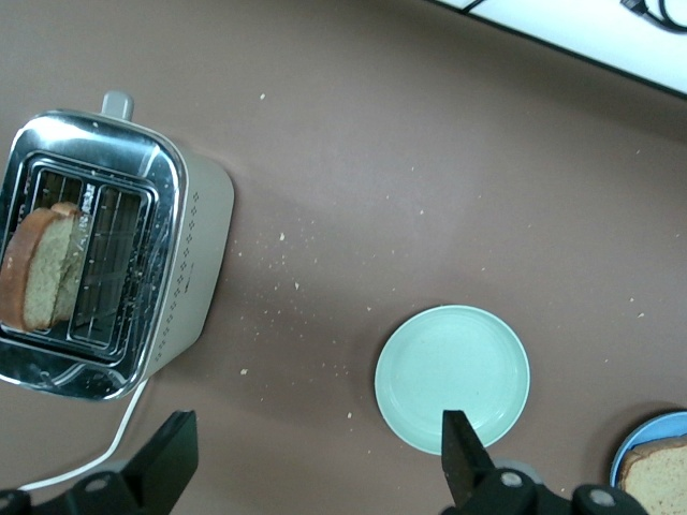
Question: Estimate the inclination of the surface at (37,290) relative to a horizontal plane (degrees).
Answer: 87 deg

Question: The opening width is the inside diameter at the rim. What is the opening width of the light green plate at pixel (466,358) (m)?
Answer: 0.187 m

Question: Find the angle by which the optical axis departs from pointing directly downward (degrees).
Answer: 4 deg

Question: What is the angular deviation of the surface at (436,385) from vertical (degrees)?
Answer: 89 deg

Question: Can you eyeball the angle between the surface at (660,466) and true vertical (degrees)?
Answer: 87 deg

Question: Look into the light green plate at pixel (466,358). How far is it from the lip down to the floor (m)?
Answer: 0.012 m

